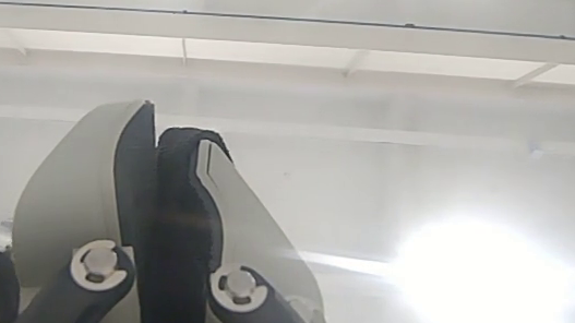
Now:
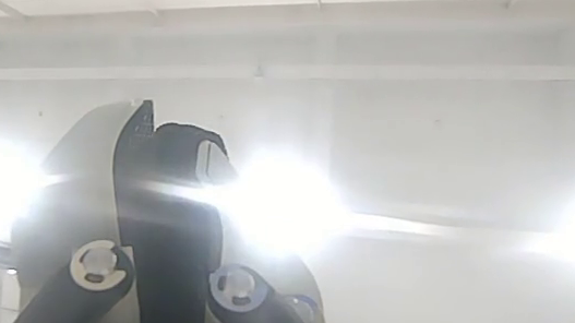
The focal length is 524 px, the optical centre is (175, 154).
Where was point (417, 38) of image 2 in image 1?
[269, 97]
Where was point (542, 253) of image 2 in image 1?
[373, 296]
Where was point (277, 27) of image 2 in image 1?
[144, 77]
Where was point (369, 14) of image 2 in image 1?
[228, 72]
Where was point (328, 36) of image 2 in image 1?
[191, 89]
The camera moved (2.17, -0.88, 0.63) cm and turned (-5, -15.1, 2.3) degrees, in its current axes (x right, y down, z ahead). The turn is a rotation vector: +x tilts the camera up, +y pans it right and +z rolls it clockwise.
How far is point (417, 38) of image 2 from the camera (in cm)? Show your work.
Match in image 1: (269, 97)
Lens distortion: small
Without the rotation = (269, 97) rotated by (5, 15.1, -2.3) degrees = (421, 36)
Disparity in x = 421 - 417 = 4 px, too small to triangulate
Depth ≈ 476.5 cm
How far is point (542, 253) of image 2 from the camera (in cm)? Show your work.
Match in image 1: (373, 296)
Lens distortion: too large to triangulate
Depth ≈ 361.5 cm
